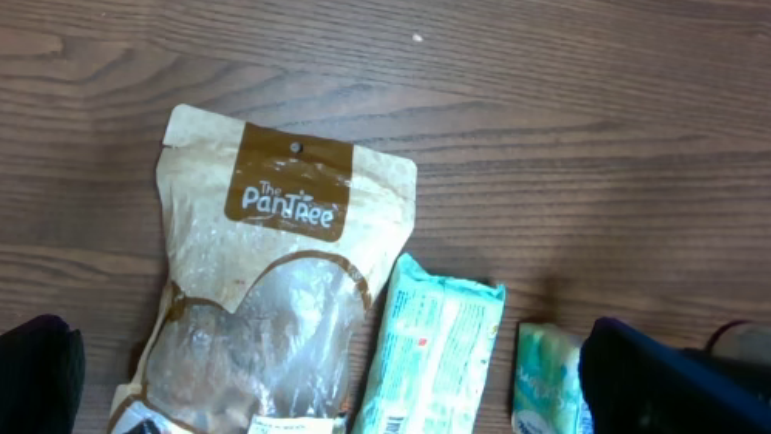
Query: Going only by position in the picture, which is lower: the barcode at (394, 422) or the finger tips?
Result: the barcode at (394, 422)
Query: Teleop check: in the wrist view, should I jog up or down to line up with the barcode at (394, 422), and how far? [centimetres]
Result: down: 20.0
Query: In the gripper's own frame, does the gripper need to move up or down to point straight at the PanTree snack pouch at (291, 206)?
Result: down
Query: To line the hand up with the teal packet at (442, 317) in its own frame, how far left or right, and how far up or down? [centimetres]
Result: right: 7.8, down: 14.2
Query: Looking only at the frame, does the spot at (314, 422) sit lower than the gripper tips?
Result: yes
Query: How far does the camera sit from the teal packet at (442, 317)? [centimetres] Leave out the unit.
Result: 30.4
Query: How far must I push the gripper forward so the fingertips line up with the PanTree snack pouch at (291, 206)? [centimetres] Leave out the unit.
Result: 17.7
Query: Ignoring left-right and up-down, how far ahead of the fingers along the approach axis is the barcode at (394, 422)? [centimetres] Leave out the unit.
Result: 13.4
